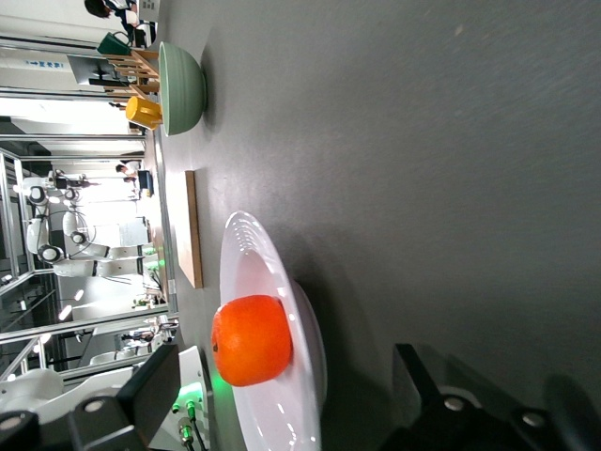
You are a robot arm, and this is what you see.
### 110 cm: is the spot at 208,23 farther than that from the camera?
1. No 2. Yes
1. No

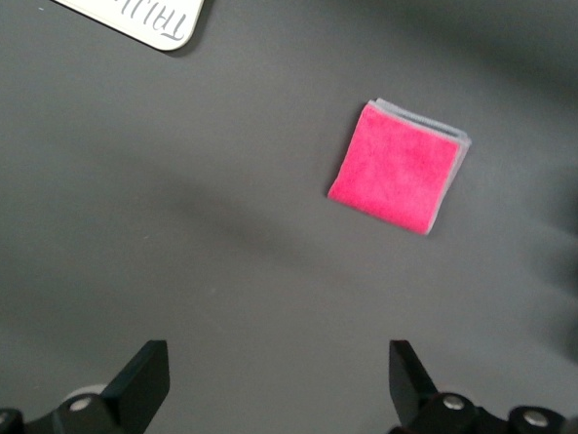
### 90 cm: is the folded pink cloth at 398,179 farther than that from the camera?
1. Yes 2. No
2. No

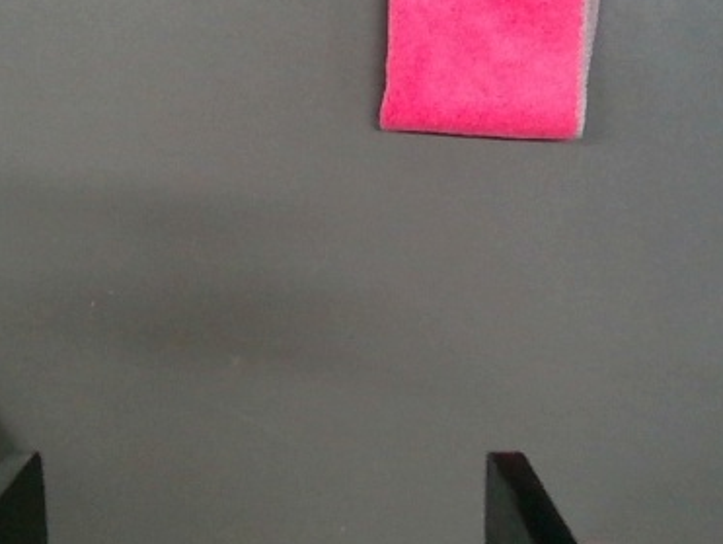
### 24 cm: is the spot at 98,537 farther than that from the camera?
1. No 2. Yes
2. Yes

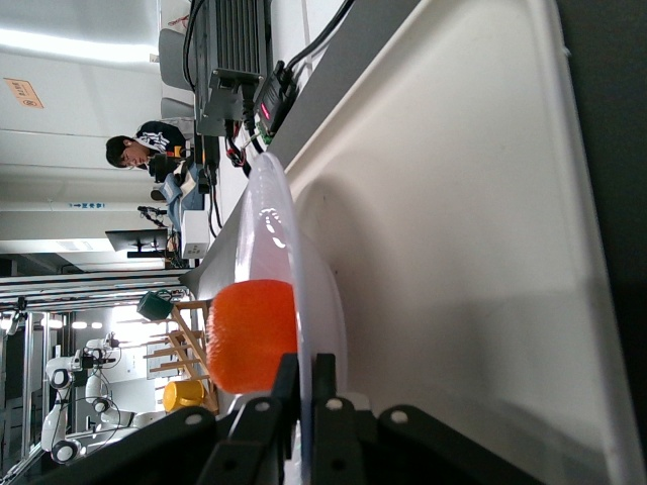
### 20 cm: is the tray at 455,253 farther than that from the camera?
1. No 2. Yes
1. No

